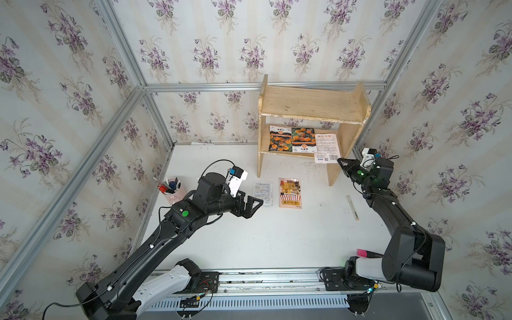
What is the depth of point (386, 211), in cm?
55.5
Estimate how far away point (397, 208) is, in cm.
54.1
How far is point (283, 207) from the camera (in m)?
0.956
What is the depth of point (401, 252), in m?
0.430
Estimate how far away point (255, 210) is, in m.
0.613
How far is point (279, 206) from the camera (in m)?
0.956
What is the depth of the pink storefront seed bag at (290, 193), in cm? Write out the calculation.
Physical size ≈ 11.8 cm
Endpoints: (278, 193), (301, 193)
Size in the image = 301 - 278 = 23 px
Focal length ≈ 190 px
Distance = focal length · physical size / size in the image = 190 · 11.8 / 23 = 97.5 cm
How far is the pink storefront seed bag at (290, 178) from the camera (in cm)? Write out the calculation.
Physical size ≈ 11.9 cm
Endpoints: (279, 177), (301, 179)
Size in the image = √((301 - 279)² + (179 - 177)²) = 22 px
Distance = focal length · physical size / size in the image = 190 · 11.9 / 22 = 102.8 cm
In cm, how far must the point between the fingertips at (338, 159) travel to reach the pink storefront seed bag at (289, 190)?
29.0
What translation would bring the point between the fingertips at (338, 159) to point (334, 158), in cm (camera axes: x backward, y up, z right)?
-1.1, 0.5, -1.2
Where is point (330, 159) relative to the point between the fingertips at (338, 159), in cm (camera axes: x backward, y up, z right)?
-1.0, 0.2, -3.0
